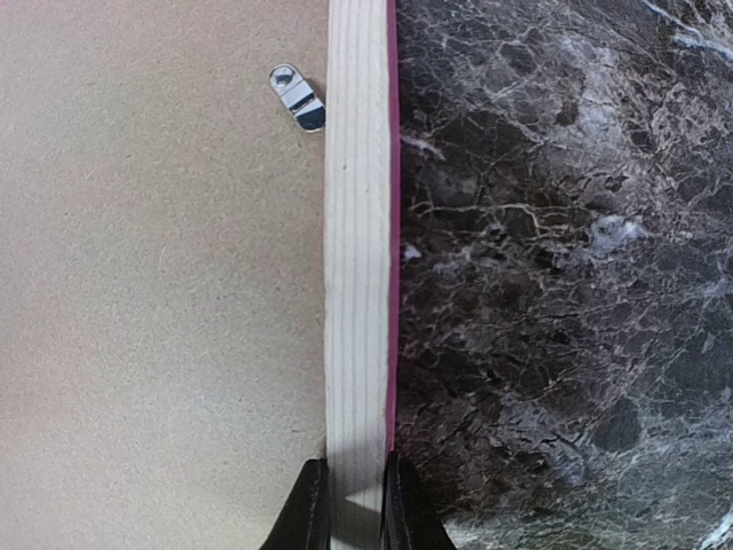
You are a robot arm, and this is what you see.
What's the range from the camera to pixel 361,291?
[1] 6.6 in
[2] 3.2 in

2

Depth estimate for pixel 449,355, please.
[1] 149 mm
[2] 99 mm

2

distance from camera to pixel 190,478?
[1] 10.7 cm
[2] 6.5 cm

1

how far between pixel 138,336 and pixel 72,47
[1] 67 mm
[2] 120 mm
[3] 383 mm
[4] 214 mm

2

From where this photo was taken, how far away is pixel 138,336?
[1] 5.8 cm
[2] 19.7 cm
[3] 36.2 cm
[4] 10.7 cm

4

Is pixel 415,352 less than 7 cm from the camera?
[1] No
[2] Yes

1

